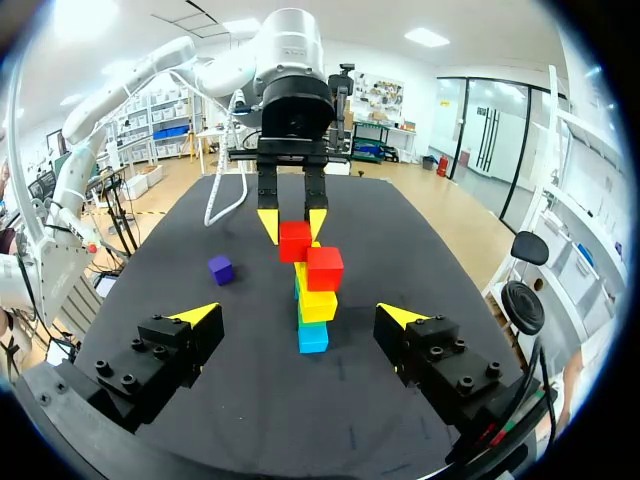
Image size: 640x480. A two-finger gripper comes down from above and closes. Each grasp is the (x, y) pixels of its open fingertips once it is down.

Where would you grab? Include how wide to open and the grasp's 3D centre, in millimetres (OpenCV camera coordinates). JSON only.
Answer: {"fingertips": [[206, 281], [236, 266]], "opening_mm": 54, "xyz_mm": [-132, 63, 306]}

